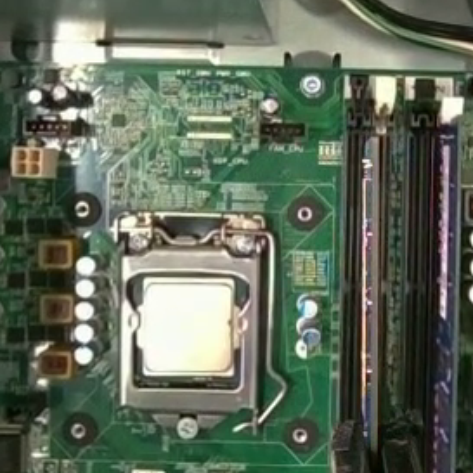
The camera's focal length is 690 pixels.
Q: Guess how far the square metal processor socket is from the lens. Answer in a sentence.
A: It's 22.7 cm away.
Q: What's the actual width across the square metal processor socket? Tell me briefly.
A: 3.1 cm, roughly.
